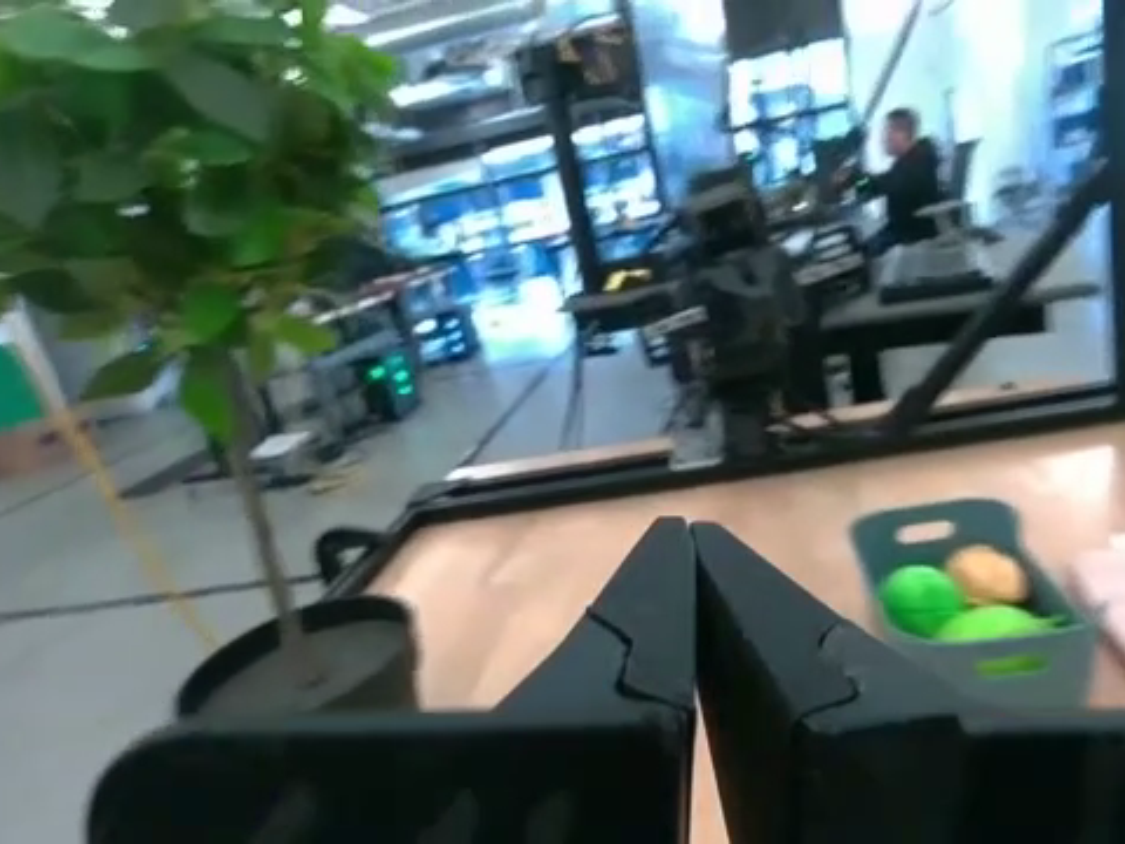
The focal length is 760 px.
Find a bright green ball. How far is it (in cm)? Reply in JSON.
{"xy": [919, 594], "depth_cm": 40.3}
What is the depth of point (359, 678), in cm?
35.5
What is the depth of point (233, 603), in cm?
273.6
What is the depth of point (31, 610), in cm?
307.7
